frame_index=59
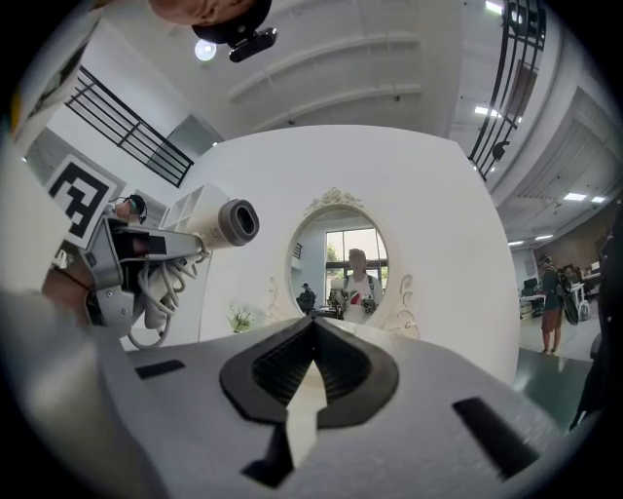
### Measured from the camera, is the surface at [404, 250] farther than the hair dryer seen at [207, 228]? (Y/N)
Y

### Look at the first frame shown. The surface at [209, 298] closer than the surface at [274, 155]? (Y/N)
Y

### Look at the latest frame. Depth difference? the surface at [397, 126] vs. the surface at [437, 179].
2621 millimeters, approximately.

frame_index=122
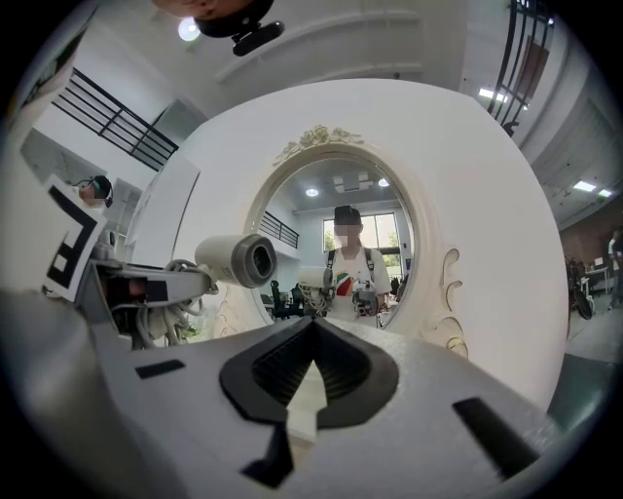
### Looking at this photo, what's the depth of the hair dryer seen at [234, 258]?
That's 159 millimeters.

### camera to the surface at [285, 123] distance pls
That's 607 millimeters.

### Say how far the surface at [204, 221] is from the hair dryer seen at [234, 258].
Approximately 666 millimeters.

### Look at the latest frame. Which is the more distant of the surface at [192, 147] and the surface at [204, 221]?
That would be the surface at [192, 147].

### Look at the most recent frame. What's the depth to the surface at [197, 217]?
691 millimeters.

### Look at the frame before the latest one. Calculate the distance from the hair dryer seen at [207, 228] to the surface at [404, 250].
Somewhere around 626 millimeters.

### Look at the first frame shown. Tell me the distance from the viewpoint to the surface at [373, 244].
Depth: 629 millimeters.

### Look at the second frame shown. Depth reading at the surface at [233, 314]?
The camera is 375 millimeters from the surface at [233, 314].

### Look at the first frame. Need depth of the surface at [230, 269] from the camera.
Roughly 893 millimeters.

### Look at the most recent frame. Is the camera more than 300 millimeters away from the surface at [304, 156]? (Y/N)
Y

